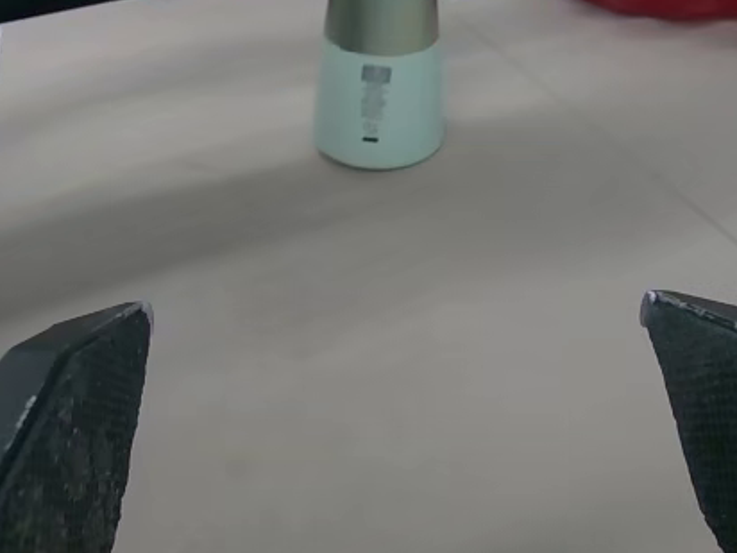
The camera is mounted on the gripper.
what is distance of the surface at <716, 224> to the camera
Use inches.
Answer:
13.9
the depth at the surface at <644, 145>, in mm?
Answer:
412
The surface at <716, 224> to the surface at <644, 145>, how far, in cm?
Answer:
7.7
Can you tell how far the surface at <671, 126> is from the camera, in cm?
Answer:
42.7
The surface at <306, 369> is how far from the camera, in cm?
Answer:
29.7
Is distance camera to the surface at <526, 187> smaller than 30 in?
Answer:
Yep
